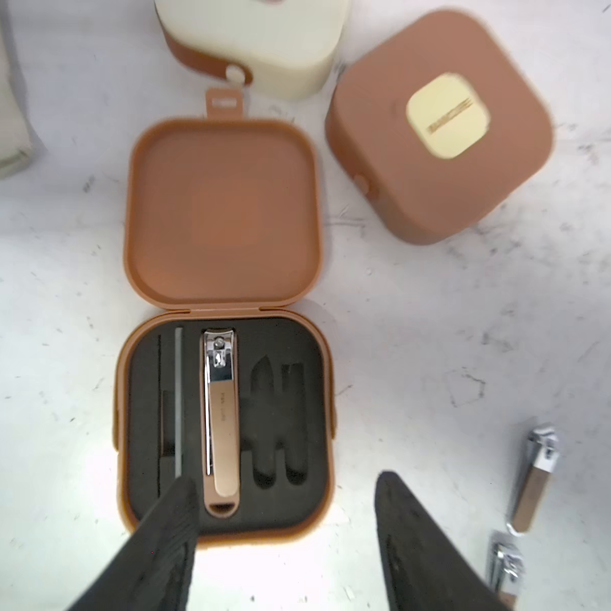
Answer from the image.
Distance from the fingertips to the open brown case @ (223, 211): 14.5 centimeters.
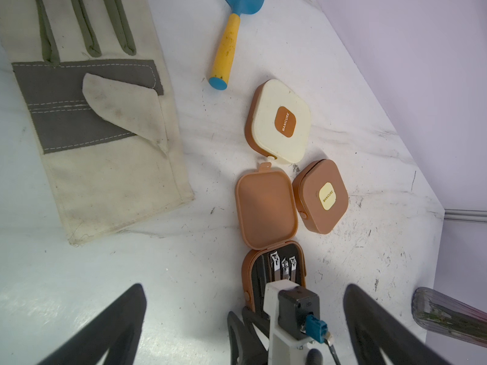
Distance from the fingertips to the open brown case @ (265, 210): 22.8 centimeters.
